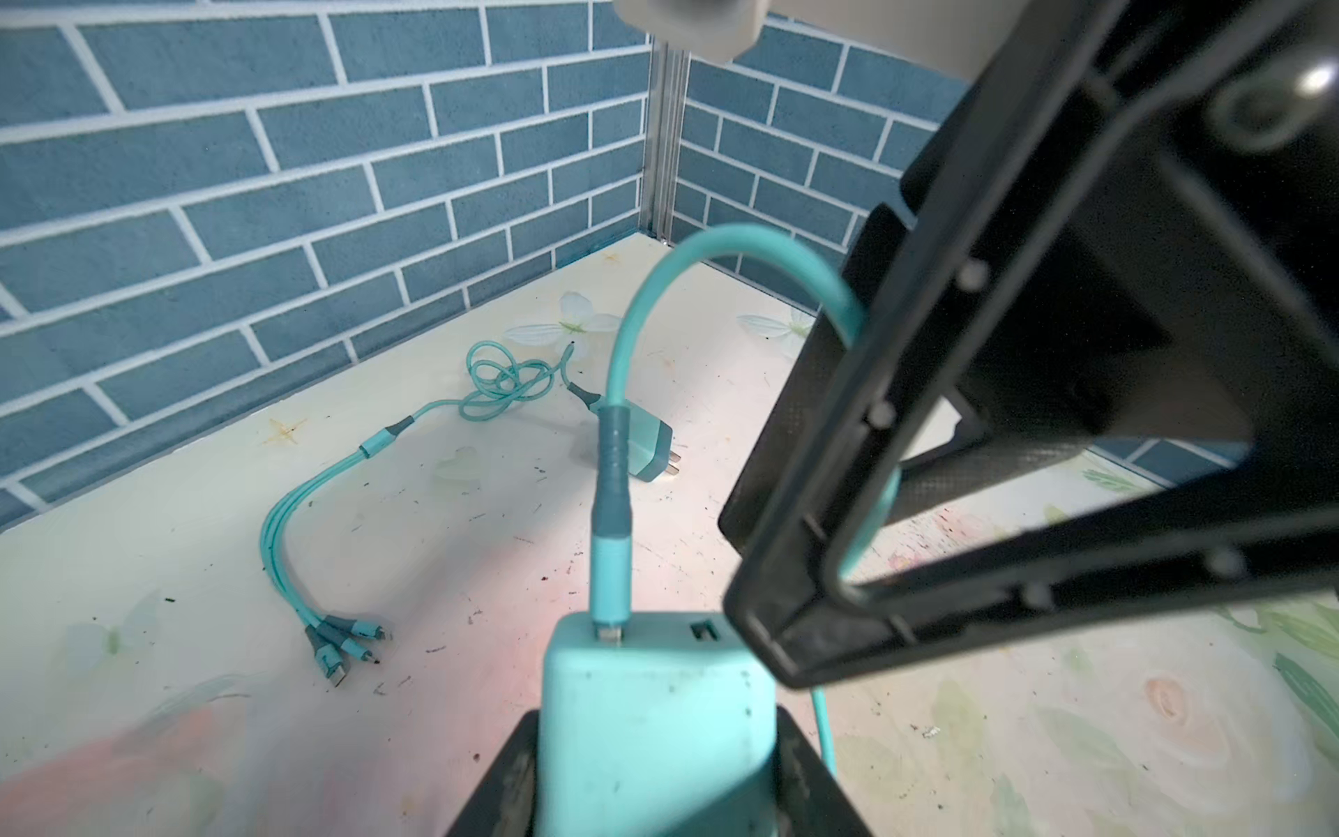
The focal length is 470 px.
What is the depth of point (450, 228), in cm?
44.7
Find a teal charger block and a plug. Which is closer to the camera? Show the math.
Teal charger block: pixel (657, 710), depth ≈ 8.0 cm
Plug: pixel (653, 460), depth ≈ 33.6 cm
Depths: 8.0 < 33.6
Answer: teal charger block
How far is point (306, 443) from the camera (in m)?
0.348
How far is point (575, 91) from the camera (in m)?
0.479
